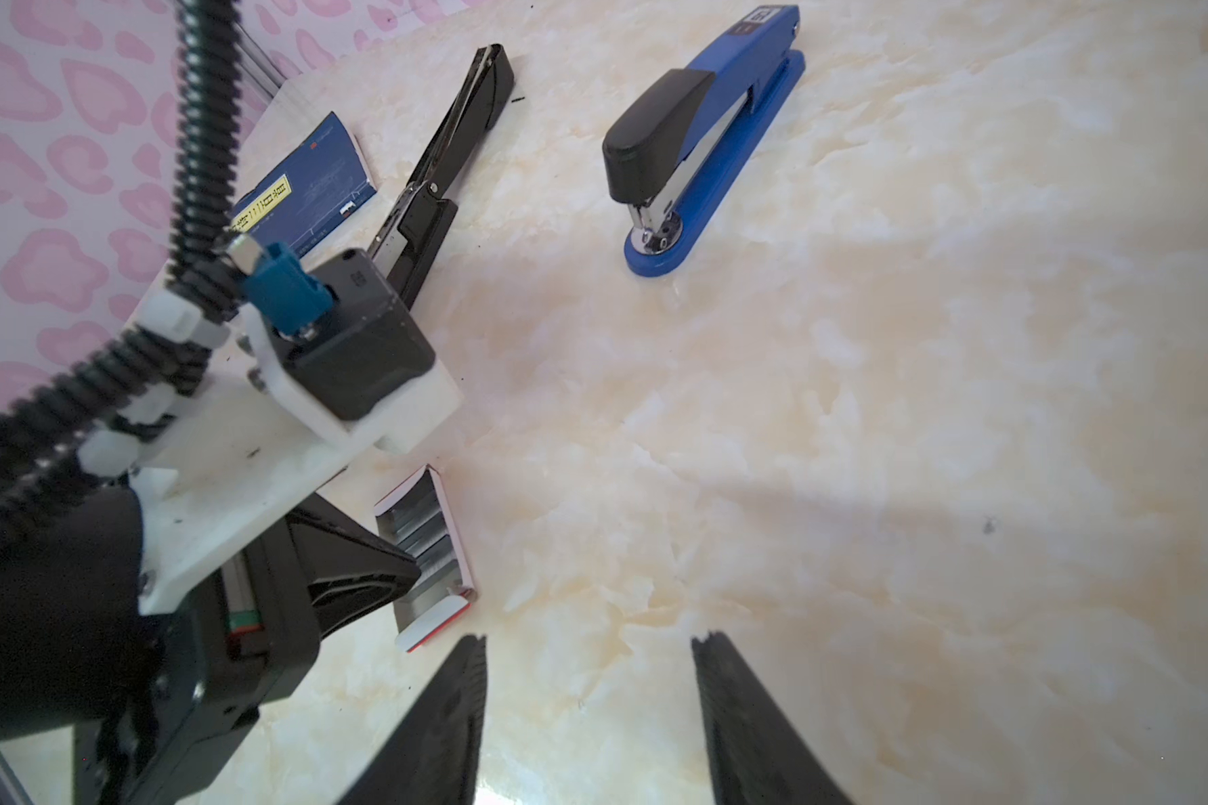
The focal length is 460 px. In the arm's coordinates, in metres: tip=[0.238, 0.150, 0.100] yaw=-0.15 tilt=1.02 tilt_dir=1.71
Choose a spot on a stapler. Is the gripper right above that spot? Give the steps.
Stapler: at (684, 137)
Spot straight below the gripper: (687, 657)
Offset right in the image ≈ 0.032 m
Offset up in the image ≈ 0.197 m
Image right, in the arm's axes = (cos(yaw), sin(yaw)) = (cos(-0.15), sin(-0.15)) = (0.989, -0.149)
Image up, in the arm's axes = (-sin(yaw), cos(yaw)) = (0.149, 0.989)
Move = offset right × image right + offset up × image up = 0.032 × (0.989, -0.149) + 0.197 × (0.149, 0.989) = (0.061, 0.190) m
Target = tip + move = (0.238, 0.150) + (0.061, 0.190) = (0.299, 0.340) m
Length of the move = √(0.061² + 0.190²) = 0.200 m
Lined up (within 0.02 m)? 0.200 ≥ 0.02, so no
